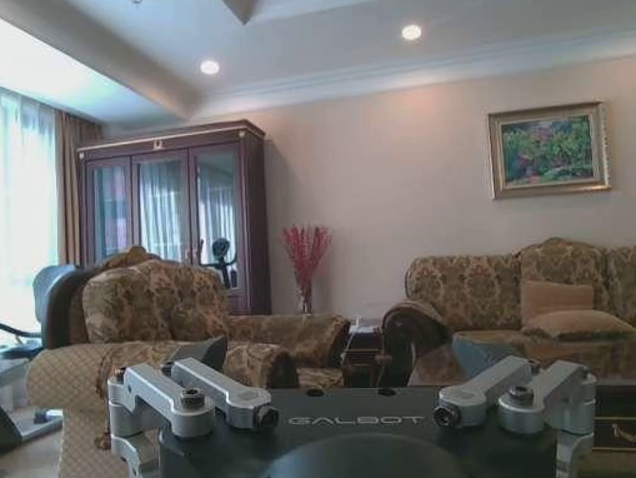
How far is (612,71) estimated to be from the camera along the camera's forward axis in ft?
11.35

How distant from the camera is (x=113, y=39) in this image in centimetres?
319.7

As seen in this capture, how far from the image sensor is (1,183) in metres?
3.56

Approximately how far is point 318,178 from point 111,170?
1.67m

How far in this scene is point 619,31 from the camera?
11.265 ft

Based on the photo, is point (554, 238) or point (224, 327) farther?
point (554, 238)

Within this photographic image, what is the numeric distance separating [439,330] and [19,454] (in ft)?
7.73

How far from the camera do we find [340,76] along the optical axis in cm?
391.6

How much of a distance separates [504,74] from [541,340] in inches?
80.80

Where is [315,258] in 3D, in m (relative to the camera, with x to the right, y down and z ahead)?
(-0.019, 0.148, 3.805)

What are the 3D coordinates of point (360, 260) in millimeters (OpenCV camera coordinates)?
(328, 168, 3819)

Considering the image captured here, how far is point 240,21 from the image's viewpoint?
306.6 cm

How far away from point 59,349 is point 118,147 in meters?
2.52

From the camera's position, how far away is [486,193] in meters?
3.62

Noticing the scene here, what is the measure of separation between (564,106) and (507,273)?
4.204 ft

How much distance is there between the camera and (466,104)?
3695 millimetres

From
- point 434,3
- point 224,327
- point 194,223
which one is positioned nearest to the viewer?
point 224,327

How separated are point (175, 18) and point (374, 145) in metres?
1.69

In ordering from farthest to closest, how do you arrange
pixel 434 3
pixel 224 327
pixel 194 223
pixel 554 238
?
pixel 194 223 > pixel 554 238 > pixel 434 3 > pixel 224 327

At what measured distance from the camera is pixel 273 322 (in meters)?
2.51

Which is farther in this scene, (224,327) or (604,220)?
(604,220)

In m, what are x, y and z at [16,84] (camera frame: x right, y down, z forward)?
(-2.121, -1.088, 3.414)

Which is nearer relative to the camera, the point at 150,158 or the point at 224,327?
the point at 224,327
